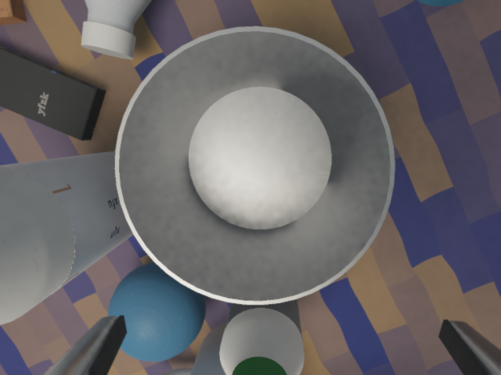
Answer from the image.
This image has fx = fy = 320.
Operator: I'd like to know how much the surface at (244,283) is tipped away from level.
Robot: 86°.
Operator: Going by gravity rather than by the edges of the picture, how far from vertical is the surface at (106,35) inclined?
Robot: 69°.
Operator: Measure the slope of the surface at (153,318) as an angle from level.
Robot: 24°.
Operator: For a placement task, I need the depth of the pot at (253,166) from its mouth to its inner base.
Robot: 8.0 cm.
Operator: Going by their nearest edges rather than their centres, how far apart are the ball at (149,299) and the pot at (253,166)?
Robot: 2.7 cm.
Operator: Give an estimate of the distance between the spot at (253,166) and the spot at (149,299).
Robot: 11.3 cm.
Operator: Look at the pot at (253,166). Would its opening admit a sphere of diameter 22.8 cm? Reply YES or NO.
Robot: NO.
